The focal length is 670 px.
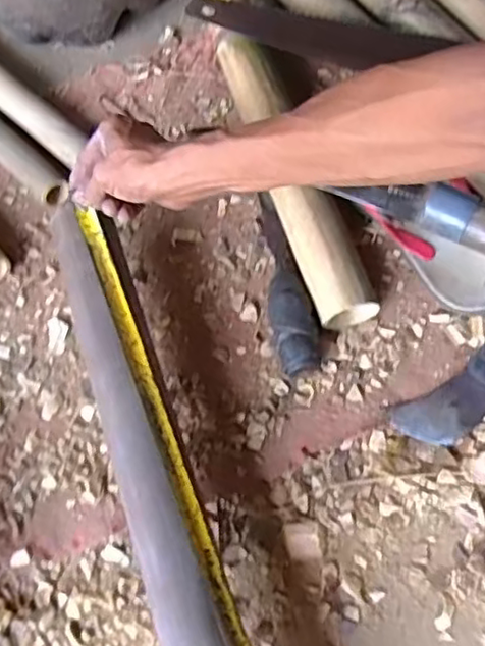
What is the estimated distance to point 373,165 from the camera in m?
0.37

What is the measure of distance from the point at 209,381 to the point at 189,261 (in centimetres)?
11.5

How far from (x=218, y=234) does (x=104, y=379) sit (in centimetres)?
18.2

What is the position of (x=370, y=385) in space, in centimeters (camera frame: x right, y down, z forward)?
(10.1, 4.8, 54.0)

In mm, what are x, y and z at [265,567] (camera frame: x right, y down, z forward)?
(17, 174, 510)

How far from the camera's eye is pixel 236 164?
42.6 centimetres

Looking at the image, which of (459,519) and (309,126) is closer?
(309,126)

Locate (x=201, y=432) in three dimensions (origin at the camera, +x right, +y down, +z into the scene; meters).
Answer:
(-0.032, 0.084, 0.545)

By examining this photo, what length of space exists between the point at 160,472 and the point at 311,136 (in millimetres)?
241

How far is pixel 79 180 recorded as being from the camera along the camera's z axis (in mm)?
538

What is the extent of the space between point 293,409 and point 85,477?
170 mm

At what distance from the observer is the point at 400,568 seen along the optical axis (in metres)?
0.50

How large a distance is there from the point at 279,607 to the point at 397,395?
0.17m

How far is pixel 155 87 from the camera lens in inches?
27.02

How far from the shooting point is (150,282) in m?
0.60

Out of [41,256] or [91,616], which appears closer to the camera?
[91,616]

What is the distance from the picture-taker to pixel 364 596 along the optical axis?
0.50 metres

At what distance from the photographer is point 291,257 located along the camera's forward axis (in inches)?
22.84

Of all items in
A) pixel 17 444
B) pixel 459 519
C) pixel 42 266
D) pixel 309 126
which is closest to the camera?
pixel 309 126

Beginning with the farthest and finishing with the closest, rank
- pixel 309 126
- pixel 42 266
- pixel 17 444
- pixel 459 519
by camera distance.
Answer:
pixel 42 266
pixel 17 444
pixel 459 519
pixel 309 126

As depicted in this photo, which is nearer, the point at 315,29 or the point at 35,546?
the point at 35,546

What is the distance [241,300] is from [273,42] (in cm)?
24.2

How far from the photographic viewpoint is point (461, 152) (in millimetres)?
337
